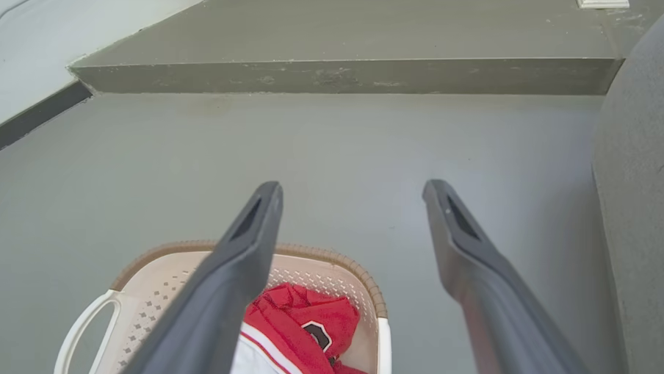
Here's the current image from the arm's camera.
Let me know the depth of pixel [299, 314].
about 16.2 in
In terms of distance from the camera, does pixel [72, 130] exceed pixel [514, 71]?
yes
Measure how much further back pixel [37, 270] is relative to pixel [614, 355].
about 8.6 in
